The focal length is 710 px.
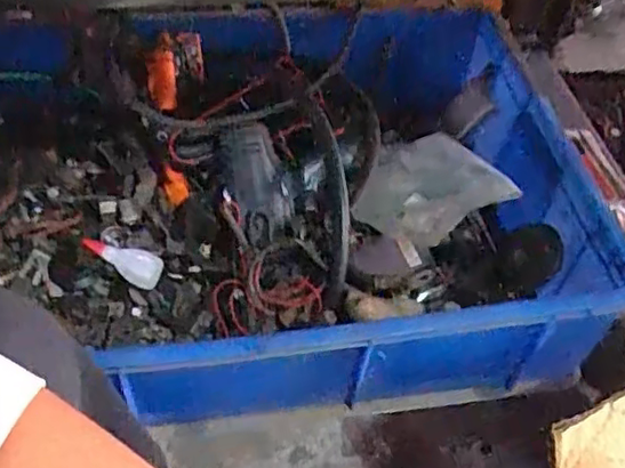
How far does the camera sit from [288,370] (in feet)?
1.99

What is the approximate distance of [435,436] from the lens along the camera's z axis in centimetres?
92.2

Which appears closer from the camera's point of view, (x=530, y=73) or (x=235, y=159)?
(x=235, y=159)

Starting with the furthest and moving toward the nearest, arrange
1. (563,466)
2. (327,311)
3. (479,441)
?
1. (479,441)
2. (327,311)
3. (563,466)

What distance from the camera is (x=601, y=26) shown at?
1483 mm

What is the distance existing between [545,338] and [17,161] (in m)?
0.61

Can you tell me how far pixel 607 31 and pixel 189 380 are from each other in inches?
49.78

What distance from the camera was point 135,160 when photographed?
783 millimetres

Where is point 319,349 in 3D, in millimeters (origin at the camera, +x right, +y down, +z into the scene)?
(6, 95, 587)

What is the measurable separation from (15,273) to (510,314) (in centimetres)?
51.7

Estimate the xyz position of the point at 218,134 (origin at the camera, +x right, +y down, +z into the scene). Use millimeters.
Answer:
(-100, -106, 757)

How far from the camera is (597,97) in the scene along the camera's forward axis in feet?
4.12

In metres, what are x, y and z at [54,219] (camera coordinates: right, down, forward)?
(-0.285, -0.016, 0.782)

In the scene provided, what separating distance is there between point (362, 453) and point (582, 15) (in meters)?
1.01

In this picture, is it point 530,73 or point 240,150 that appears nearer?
point 240,150

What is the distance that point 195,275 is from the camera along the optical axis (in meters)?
0.72

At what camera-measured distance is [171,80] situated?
803 millimetres

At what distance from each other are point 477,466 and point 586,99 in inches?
27.34

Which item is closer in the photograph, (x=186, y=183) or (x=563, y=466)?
(x=563, y=466)

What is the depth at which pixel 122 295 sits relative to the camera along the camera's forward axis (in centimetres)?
75.6

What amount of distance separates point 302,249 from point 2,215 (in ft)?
1.17

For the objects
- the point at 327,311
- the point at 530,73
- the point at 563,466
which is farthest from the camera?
the point at 530,73

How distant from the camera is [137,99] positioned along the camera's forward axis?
774 mm
